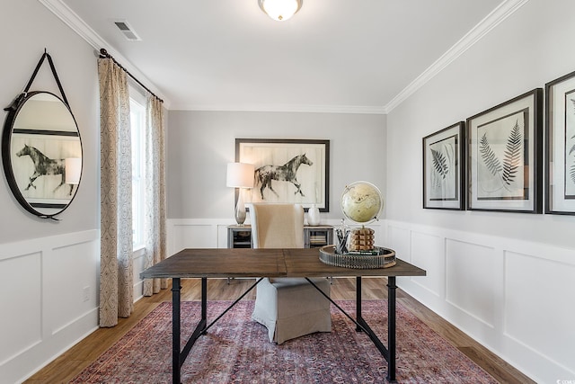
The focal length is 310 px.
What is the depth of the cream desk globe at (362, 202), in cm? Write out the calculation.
Edges: (362, 180), (362, 224)
Real span ~ 28.0 cm
Span in the image = 224 - 180 = 44 px
Depth = focal length * real span / span in the image = 310 * 28.0 / 44 = 197.3 cm
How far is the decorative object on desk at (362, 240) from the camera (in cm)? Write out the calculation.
Edges: (346, 242), (374, 242)
Real span ~ 18.3 cm
Span in the image = 374 - 346 = 28 px
Depth = focal length * real span / span in the image = 310 * 18.3 / 28 = 202.6 cm
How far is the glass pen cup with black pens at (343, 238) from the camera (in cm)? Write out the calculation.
Edges: (342, 218), (342, 254)
Real span ~ 24.1 cm
Span in the image = 254 - 218 = 36 px
Depth = focal length * real span / span in the image = 310 * 24.1 / 36 = 207.5 cm
